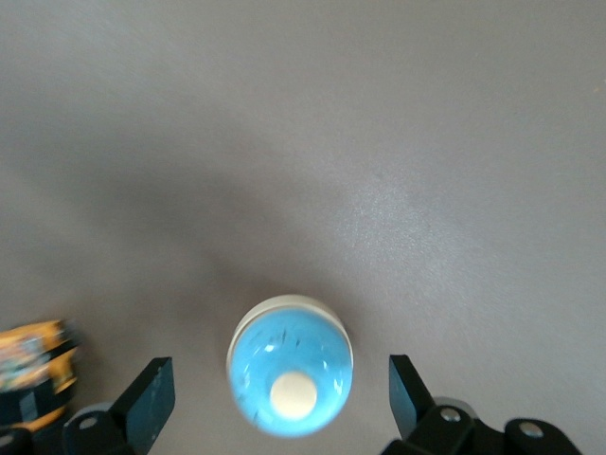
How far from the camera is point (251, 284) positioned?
19.1cm

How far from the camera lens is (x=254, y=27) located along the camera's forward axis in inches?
7.12

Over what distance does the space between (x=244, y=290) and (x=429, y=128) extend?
12.7 centimetres

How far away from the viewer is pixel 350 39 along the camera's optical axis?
0.600ft

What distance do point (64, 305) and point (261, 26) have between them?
17.4cm

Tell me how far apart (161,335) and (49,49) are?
15.3 centimetres

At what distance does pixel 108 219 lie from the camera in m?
0.185

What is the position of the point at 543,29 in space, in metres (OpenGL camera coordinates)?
(0.122, 0.102, -0.186)

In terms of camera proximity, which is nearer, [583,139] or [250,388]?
[250,388]

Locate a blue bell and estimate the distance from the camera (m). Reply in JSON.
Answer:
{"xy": [289, 366], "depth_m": 0.158}

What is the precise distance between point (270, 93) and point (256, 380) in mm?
137

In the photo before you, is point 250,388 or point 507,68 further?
point 507,68

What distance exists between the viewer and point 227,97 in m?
0.183

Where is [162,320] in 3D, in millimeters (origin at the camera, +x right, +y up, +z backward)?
(-74, -48, -190)

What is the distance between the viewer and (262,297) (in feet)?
0.630

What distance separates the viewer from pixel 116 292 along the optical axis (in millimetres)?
188

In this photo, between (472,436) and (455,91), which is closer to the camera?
(472,436)

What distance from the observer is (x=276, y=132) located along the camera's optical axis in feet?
0.607
